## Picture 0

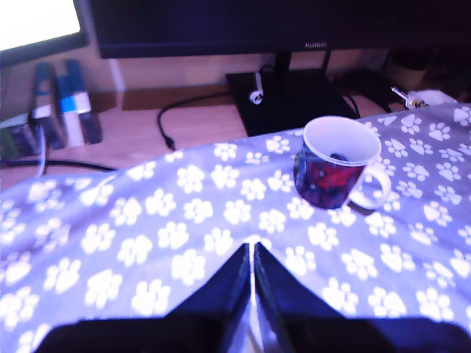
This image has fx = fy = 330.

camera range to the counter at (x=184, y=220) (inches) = 14
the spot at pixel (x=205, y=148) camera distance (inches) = 16
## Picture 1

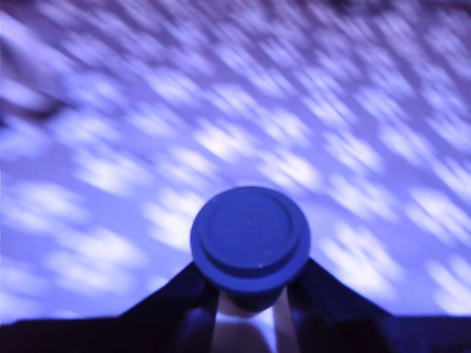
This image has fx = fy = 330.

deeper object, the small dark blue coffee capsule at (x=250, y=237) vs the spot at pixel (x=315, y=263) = spot at pixel (x=315, y=263)
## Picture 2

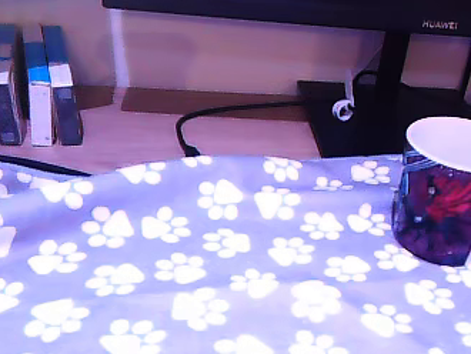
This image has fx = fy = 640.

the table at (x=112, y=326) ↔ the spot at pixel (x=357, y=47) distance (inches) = 17
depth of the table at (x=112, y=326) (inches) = 14
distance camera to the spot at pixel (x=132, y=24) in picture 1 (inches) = 13
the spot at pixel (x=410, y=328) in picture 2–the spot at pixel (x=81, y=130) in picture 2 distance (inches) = 13
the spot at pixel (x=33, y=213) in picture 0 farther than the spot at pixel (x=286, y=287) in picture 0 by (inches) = 9
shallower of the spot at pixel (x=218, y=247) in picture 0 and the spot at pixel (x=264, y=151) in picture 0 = spot at pixel (x=218, y=247) in picture 0
